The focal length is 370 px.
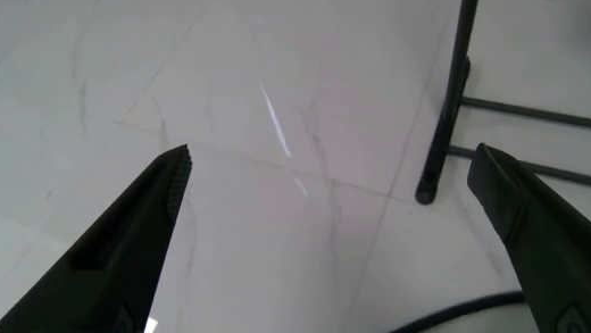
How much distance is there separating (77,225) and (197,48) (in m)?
0.61

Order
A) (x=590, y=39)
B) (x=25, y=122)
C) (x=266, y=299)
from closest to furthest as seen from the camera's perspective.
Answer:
1. (x=266, y=299)
2. (x=590, y=39)
3. (x=25, y=122)

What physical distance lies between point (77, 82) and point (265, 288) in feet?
3.02

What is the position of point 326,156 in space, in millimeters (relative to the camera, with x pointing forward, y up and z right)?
(870, 24, 75)

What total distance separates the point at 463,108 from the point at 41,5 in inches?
62.48

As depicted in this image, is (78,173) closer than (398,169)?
No

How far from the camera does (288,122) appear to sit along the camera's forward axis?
0.94m

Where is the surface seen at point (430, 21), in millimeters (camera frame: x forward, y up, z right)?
(1006, 402, 373)

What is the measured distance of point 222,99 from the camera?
3.354 ft

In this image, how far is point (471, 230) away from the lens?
2.368 feet

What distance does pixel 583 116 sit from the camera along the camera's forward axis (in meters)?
0.79

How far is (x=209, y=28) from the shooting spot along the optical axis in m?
1.18

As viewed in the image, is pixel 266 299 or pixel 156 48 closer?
pixel 266 299

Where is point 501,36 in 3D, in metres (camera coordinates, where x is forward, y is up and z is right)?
(0.931, 0.333, 0.531)

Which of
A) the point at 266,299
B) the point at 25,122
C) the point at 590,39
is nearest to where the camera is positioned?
the point at 266,299

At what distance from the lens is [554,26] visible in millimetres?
910

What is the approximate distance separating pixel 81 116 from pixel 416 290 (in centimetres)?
103.2

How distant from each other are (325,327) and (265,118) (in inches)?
20.58

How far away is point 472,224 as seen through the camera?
0.73 metres

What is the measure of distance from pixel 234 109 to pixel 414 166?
0.49 m

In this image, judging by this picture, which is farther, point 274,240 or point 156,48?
point 156,48

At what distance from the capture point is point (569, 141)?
0.76m

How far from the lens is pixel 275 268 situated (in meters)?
0.77
